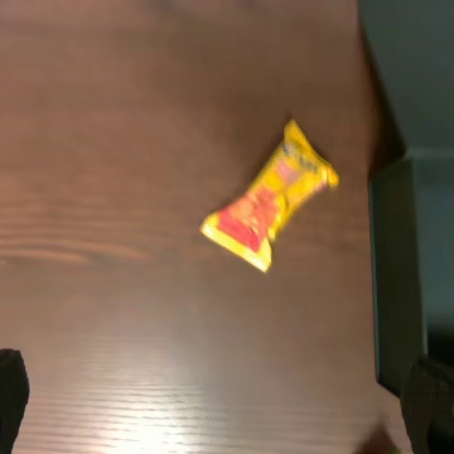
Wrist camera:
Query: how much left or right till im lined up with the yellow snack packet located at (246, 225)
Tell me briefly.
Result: Estimate: 29 millimetres right.
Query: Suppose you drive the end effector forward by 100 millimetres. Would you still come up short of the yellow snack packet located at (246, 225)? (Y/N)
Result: Y
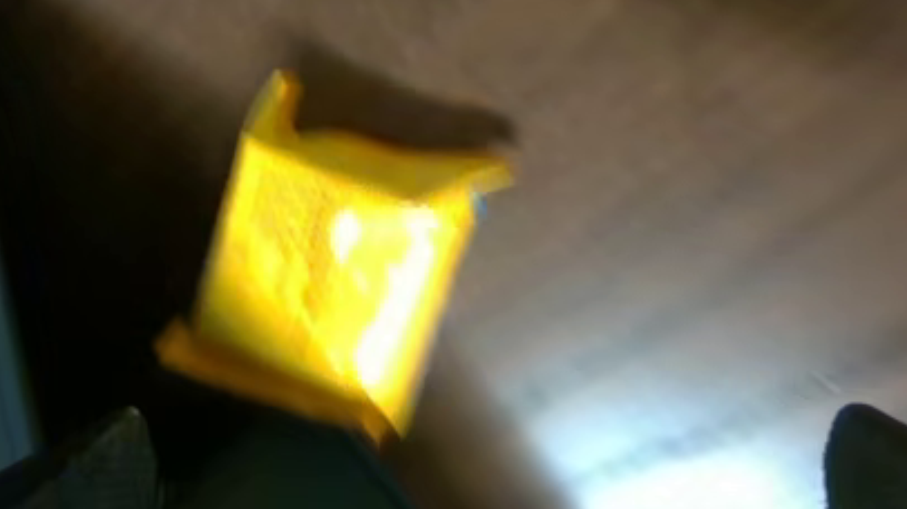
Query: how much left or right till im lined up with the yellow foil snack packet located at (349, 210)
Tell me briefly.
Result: Estimate: 27 millimetres left.
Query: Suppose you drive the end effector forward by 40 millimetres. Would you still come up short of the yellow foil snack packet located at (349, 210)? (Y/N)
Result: Y
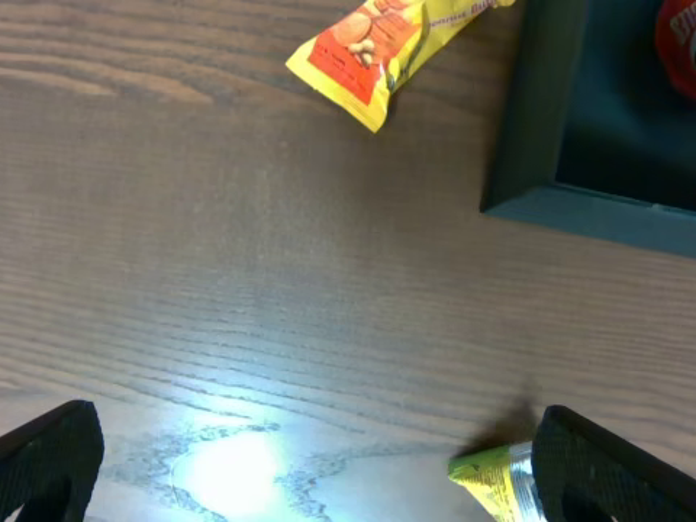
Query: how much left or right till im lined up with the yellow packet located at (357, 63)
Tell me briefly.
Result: Estimate: 23 millimetres right.
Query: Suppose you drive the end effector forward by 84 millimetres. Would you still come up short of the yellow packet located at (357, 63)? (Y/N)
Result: Y
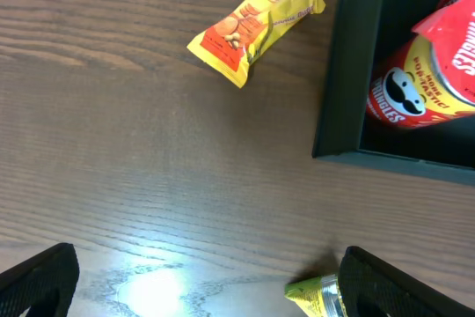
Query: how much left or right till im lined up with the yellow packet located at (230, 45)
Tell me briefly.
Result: Estimate: 22 millimetres right.
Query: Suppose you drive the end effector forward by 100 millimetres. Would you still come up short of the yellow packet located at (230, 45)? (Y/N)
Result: Y
